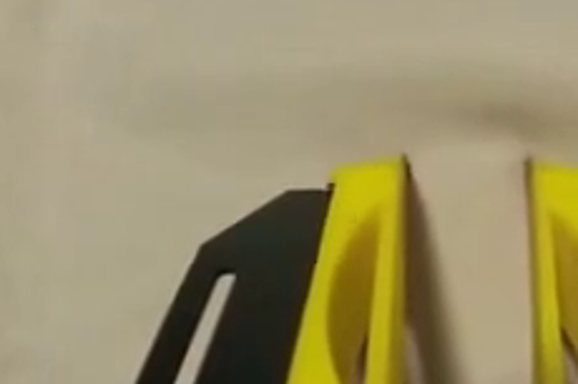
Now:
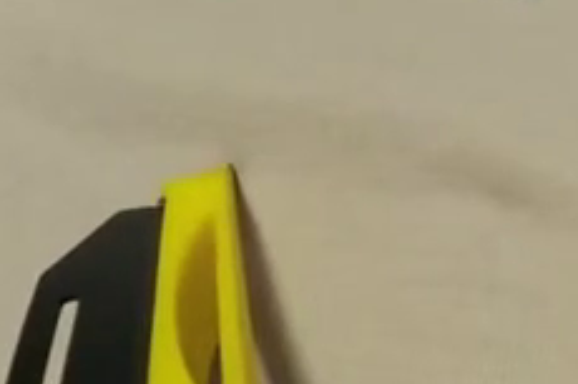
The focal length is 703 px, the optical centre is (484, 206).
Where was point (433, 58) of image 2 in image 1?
[463, 24]
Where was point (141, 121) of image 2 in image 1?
[194, 107]
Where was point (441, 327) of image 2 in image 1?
[482, 287]
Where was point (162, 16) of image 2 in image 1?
[203, 2]
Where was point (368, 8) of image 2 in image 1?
out of view
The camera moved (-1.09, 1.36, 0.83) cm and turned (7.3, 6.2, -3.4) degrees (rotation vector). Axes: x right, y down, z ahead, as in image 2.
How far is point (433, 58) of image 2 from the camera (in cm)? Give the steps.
Match in image 1: (463, 24)
Lens distortion: small
Corrected for the turn = (463, 24) rotated by (-7.3, -6.2, 3.4) degrees = (396, 113)
Parallax in y = 113 - 58 = 55 px
Pixels from centre = 113 - 206 = -93 px
Depth = (focal length * move down - pixels from centre * move ahead) / parallax = (703 * 1.36 - (-93) * 0.83) / 55 = (956.08 - (-77.19)) / 55 = 1033.27 / 55 = 18.8 cm
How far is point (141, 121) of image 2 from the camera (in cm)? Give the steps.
Match in image 1: (194, 107)
Lens distortion: too large to triangulate
Depth by eye ≈ 18.5 cm
